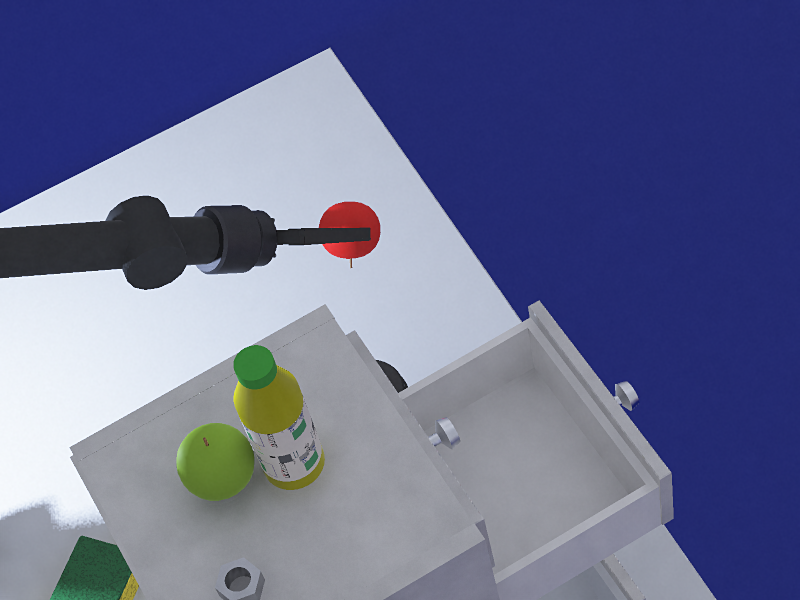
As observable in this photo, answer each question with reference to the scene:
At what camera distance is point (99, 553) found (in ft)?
6.788

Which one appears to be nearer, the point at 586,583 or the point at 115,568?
the point at 586,583

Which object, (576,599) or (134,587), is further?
(134,587)

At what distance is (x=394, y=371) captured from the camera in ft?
6.617

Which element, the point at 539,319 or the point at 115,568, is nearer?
the point at 539,319

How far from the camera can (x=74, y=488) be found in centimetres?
216.5

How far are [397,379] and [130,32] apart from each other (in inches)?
78.50

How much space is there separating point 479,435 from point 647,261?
1669mm

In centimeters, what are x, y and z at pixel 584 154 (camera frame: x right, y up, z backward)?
(34.4, 27.1, -349.3)

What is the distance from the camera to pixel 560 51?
11.923 feet

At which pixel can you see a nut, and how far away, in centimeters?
[235,572], 143.9 centimeters

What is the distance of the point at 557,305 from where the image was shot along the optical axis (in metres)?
3.323

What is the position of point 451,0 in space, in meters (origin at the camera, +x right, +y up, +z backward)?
(0.103, 0.599, -3.745)

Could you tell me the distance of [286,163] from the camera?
2.377 m

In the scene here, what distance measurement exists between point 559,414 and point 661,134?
1.842m

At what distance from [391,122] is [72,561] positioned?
1.691 meters

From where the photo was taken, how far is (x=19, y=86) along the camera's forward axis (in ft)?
12.419

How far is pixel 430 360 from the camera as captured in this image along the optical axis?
218.9 cm
